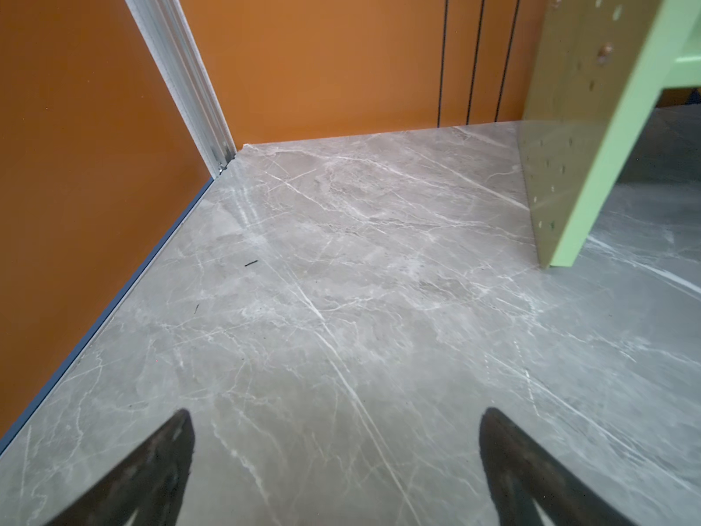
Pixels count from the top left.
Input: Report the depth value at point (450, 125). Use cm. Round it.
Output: Somewhere near 42 cm.
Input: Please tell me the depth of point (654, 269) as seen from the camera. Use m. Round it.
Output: Maybe 0.21 m.
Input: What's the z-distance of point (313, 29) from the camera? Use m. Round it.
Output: Approximately 0.36 m.
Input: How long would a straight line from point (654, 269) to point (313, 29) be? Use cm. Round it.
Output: Straight line: 40 cm.
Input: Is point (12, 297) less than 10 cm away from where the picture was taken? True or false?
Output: false
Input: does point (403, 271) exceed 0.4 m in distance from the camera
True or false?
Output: false
